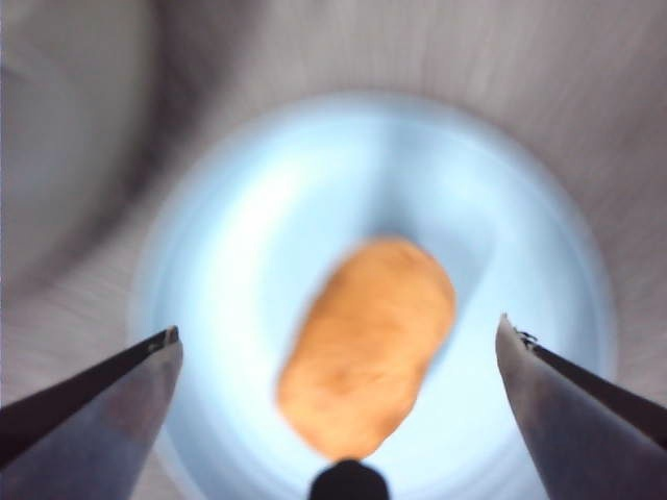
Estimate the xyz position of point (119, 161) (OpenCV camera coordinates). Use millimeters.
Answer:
(-97, -38, 206)

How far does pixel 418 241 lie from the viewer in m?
0.217

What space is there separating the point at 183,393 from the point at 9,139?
125 millimetres

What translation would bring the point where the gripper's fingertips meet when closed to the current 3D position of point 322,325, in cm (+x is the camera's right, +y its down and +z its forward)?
(-0.7, 0.2, 3.5)

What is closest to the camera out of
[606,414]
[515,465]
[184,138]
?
[606,414]

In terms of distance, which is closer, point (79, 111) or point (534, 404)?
point (534, 404)

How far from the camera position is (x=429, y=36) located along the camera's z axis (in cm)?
21.9

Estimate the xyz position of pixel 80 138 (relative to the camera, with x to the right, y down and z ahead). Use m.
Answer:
(-0.099, -0.042, 0.179)

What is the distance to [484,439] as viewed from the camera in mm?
213

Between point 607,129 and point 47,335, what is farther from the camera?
point 47,335

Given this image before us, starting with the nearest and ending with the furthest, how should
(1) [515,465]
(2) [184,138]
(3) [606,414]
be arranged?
(3) [606,414] < (1) [515,465] < (2) [184,138]

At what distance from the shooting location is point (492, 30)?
0.216m

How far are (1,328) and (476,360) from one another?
0.239 m

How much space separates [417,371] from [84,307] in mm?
172

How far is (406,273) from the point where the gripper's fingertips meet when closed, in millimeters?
45

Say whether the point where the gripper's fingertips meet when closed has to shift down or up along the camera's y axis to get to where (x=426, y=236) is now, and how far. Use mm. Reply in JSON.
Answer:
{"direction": "up", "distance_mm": 31}

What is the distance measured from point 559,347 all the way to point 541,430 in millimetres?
110

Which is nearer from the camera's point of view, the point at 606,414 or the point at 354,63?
the point at 606,414

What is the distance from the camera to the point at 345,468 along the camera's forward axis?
0.510 feet

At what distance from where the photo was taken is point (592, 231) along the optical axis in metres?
0.212

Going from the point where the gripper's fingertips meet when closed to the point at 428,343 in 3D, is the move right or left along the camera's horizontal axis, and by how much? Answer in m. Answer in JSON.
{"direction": "right", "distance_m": 0.031}

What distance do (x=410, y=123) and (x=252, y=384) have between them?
0.457ft

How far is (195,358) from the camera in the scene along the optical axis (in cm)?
22.0

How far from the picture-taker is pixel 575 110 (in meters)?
0.213

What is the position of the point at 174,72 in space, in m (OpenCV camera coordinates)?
(-0.082, -0.087, 0.233)

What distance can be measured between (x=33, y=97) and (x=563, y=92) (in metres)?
0.210

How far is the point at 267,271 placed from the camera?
22.2 cm
